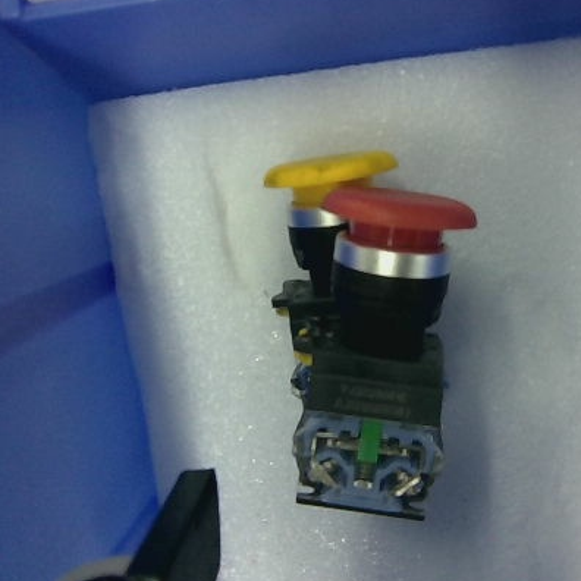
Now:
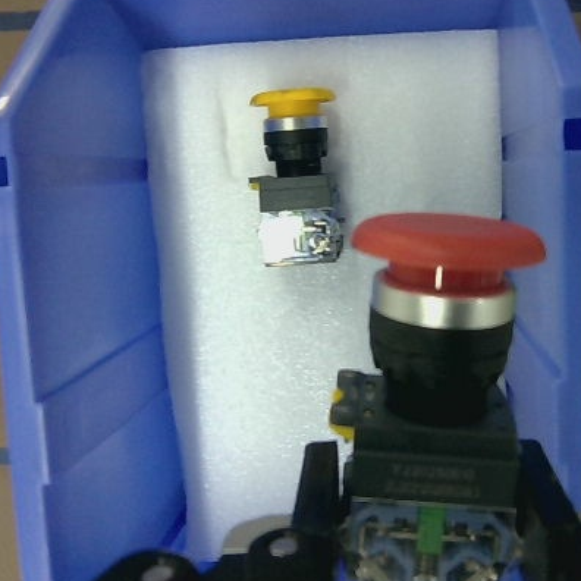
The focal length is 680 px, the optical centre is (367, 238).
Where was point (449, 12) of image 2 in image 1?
[559, 13]
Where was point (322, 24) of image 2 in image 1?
[358, 45]
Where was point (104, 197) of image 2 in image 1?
[42, 355]
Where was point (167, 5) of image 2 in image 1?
[116, 38]
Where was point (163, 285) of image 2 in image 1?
[152, 443]
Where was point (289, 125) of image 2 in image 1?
[324, 216]
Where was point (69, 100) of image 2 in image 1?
out of view
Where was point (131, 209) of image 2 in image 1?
[91, 350]
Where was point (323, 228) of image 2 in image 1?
hidden
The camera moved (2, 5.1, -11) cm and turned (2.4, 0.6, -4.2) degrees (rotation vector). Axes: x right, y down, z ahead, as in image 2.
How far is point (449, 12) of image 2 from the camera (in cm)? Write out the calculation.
Match in image 1: (559, 13)
Lens distortion: small
Without the rotation = (559, 13) rotated by (-2.4, -0.6, 4.2) degrees = (564, 59)
Parallax in x = 564 - 449 = 115 px
Pixels from centre = 564 - 367 = 197 px
Depth = (focal length * move right - pixels from centre * move ahead) / parallax = (680 * 2 - 197 * (-11)) / 115 = (1360 - (-2167)) / 115 = 3527 / 115 = 30.7 cm
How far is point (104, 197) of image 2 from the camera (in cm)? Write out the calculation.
Match in image 1: (42, 355)
Lens distortion: small
Without the rotation = (42, 355) rotated by (-2.4, -0.6, 4.2) degrees = (22, 360)
Parallax in y = 360 - 197 = 163 px
Pixels from centre = 360 - 238 = 122 px
Depth = (focal length * move down - pixels from centre * move ahead) / parallax = (680 * 5.1 - 122 * (-11)) / 163 = (3468 - (-1342)) / 163 = 4810 / 163 = 29.5 cm
